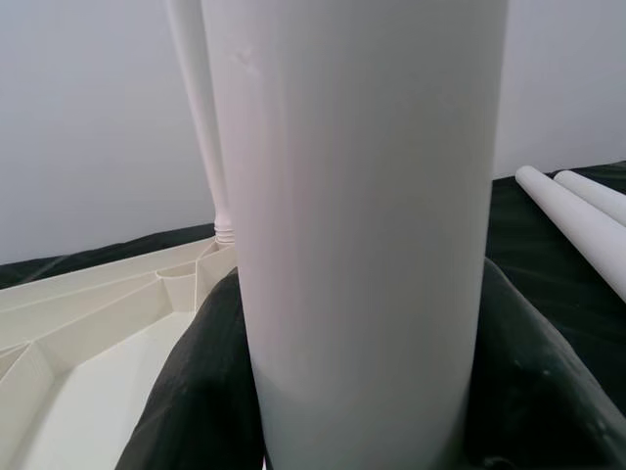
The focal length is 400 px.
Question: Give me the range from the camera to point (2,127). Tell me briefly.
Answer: 49.4 cm, roughly.

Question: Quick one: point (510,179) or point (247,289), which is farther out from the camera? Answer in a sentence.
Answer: Point (510,179) is farther.

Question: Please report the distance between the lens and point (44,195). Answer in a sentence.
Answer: It's 51.9 cm away.

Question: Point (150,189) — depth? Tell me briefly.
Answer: 51.1 cm, roughly.

